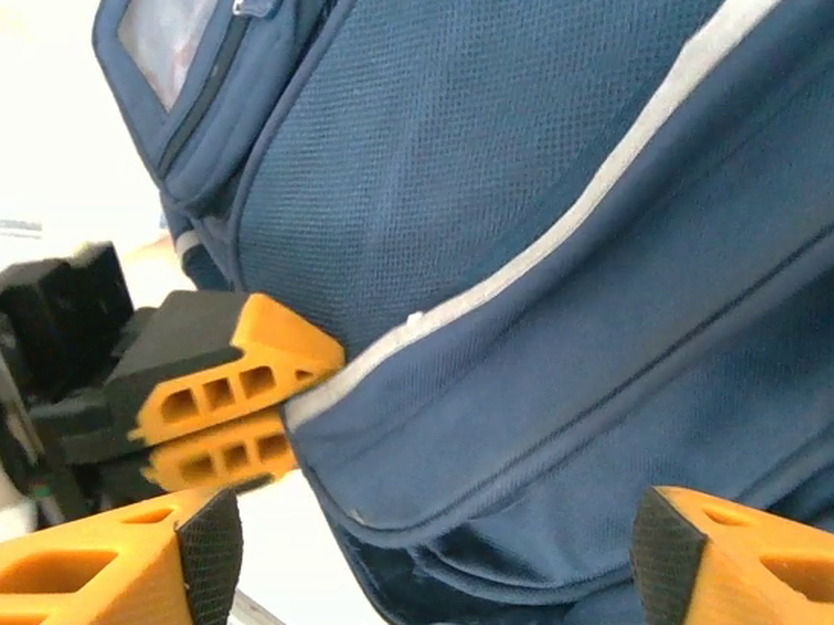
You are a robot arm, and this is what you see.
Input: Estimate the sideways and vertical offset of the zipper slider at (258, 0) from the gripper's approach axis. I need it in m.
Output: 0.067 left, then 0.071 up
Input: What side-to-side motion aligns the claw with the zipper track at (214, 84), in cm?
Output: 9.0 left
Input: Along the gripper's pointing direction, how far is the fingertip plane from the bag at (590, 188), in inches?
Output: 2.6
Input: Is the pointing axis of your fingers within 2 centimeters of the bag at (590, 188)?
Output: No
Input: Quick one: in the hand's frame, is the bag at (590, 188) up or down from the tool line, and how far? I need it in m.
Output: 0.033 up
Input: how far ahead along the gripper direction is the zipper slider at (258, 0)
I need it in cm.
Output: 17.6
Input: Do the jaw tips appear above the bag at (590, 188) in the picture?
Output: No
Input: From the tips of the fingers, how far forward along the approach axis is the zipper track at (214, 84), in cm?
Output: 18.1
